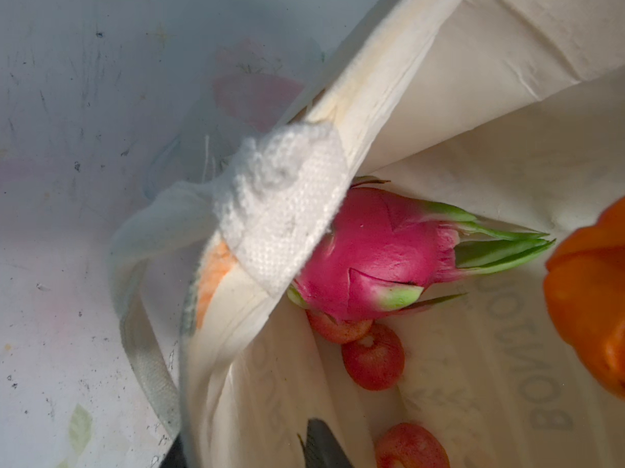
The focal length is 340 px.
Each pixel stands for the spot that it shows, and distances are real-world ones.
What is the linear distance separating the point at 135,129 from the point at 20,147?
0.09 metres

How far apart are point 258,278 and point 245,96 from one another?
0.33 metres

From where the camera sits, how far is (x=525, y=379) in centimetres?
26.0

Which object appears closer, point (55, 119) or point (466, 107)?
point (466, 107)

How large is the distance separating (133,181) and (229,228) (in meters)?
0.27

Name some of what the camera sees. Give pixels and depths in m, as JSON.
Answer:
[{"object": "pink dragon fruit", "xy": [374, 254], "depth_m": 0.196}]

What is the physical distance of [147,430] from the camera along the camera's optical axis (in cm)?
25.6

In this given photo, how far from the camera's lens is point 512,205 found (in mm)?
224

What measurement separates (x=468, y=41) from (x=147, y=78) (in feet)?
0.95

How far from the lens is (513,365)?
0.27 m

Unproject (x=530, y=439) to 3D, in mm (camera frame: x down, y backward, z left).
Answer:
(125, -257, -139)

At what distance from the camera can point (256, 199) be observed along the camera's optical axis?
73 millimetres

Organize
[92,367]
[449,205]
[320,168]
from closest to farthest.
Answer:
[320,168] < [449,205] < [92,367]

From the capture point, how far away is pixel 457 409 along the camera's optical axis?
290 millimetres

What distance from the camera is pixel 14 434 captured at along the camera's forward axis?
0.22m

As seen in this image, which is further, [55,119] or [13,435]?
[55,119]

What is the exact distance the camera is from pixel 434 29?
0.328ft

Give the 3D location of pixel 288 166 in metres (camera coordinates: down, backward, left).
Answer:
(-0.013, -0.075, 0.006)
